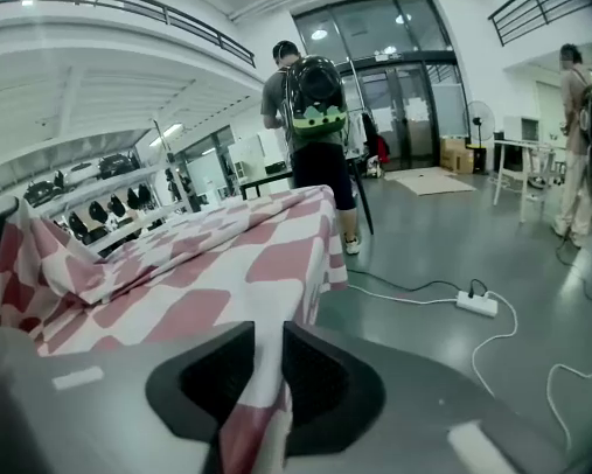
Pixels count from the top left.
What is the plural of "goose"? Geese
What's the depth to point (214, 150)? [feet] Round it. 16ft
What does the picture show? A gripper holds a red and white checkered cloth in a large indoor workspace, with two people standing in the background.
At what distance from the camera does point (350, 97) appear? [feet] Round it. 11ft
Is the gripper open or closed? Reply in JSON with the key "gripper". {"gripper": "closed"}
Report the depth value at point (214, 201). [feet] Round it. 17ft
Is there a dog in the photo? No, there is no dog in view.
